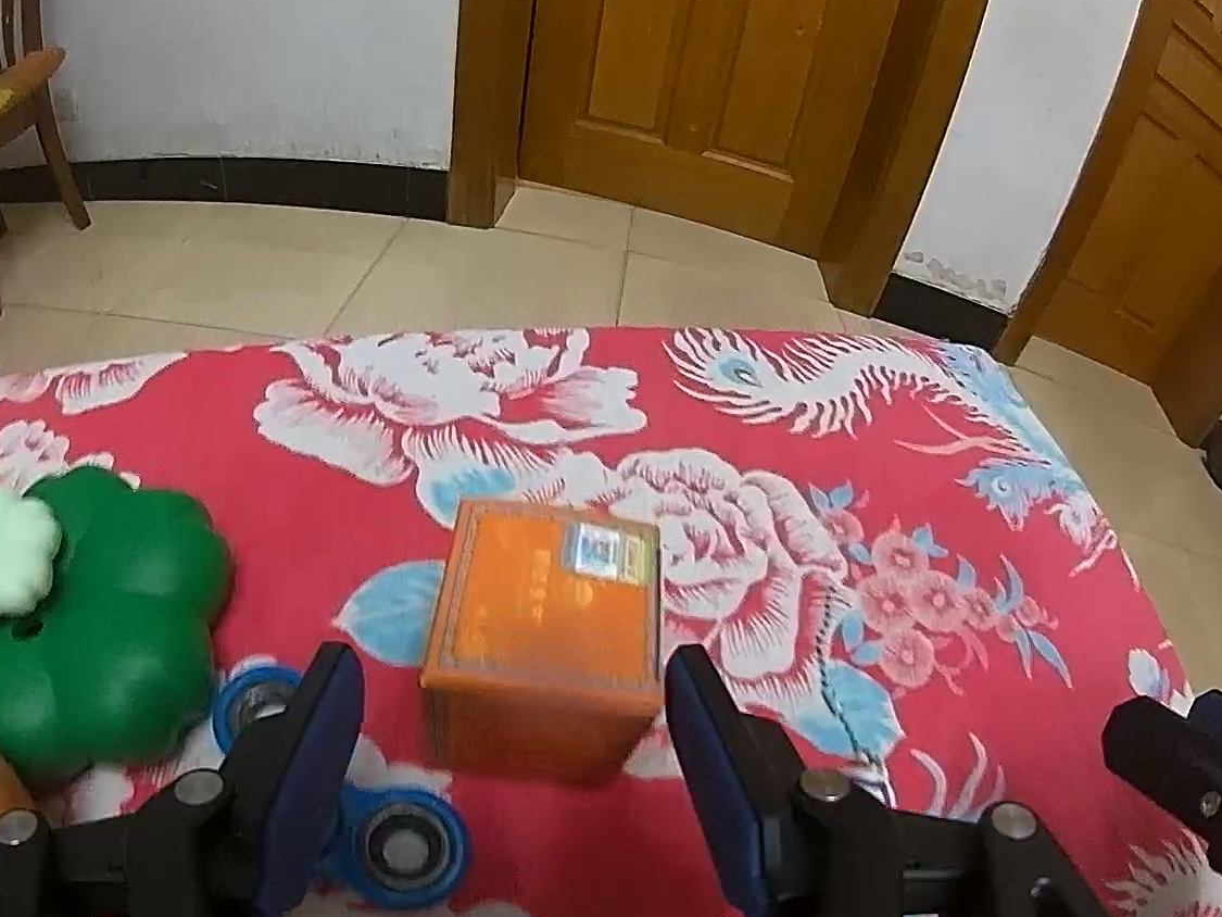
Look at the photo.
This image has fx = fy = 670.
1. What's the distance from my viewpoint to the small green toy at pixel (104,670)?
12.9 cm
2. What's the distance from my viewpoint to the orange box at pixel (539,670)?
11.5 cm
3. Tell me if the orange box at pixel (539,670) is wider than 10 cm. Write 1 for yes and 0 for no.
0
